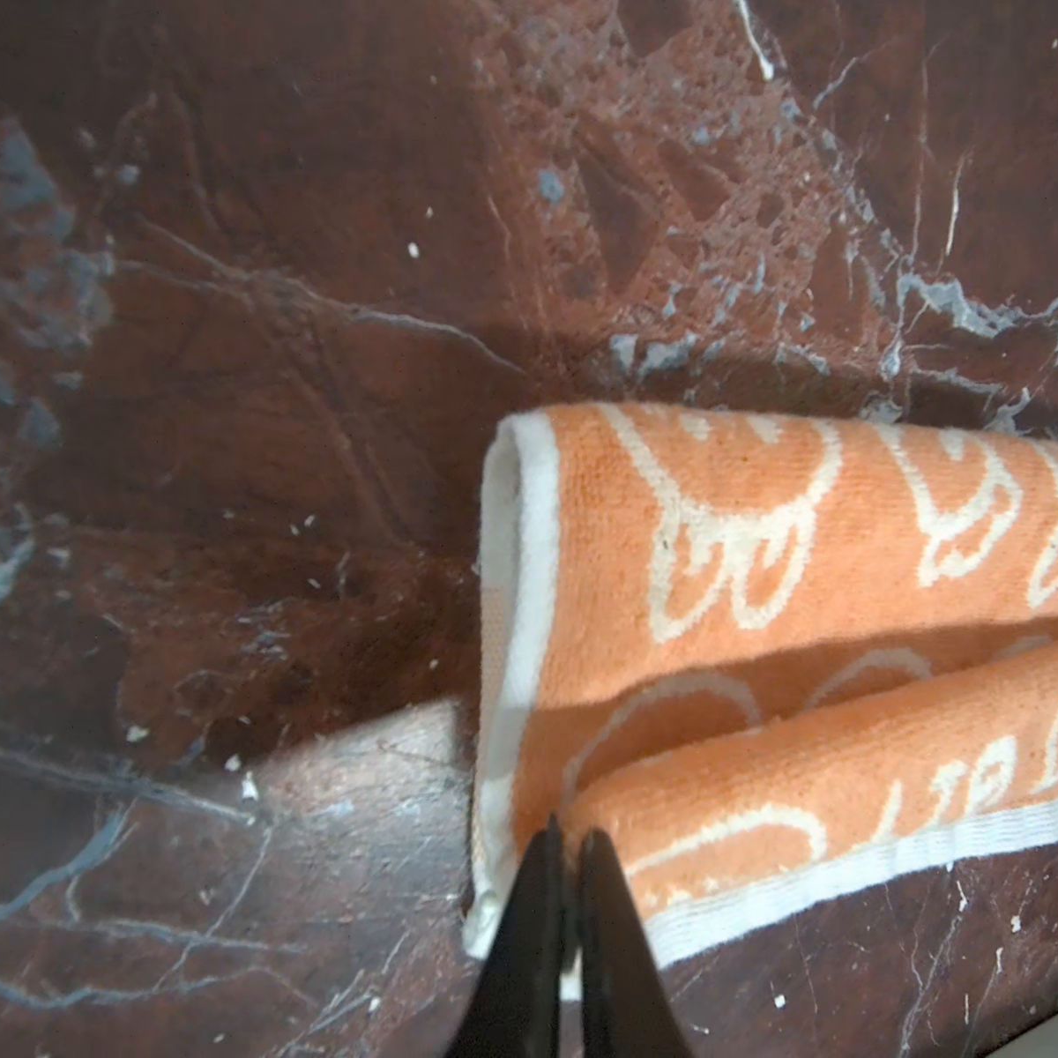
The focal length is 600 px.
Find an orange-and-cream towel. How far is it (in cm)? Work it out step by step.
Pixel: (835, 641)
Opposite edges: (852, 890), (876, 424)
Size in pixels = sqrt((876 - 852)^2 + (890 - 424)^2) = 467 px
Actual size ≈ 9.8 cm
Depth = focal length * actual size / size in pixels = 600 * 9.8 / 467 = 12.6 cm
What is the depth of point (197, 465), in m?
0.094
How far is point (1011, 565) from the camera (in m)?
0.147
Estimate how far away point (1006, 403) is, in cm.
16.5
